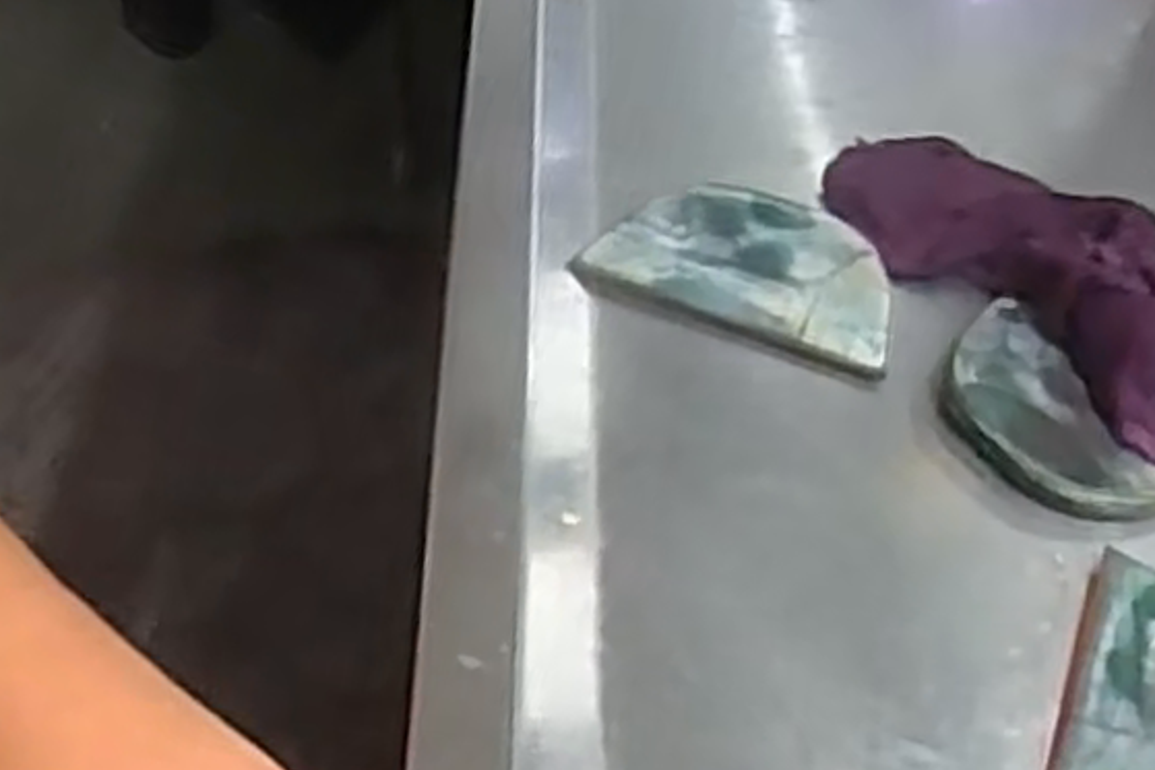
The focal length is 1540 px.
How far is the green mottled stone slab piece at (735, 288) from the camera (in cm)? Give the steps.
Opposite edges: (571, 259), (886, 367)
Real size ~ 10.3 cm
Size in pixels = sqrt((886 - 571)**2 + (367 - 259)**2) = 333 px
Distance = focal length * real size / size in pixels = 1540 * 10.3 / 333 = 47.6 cm
